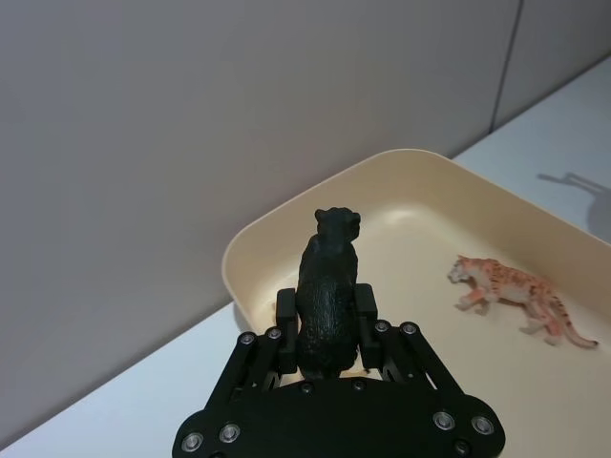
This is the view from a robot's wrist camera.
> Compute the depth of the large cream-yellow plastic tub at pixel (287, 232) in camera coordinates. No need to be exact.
343 mm
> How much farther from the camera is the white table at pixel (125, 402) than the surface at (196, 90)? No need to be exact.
72 mm
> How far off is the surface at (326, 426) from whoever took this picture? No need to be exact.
108 mm
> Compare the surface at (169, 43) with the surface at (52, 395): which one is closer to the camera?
the surface at (169, 43)
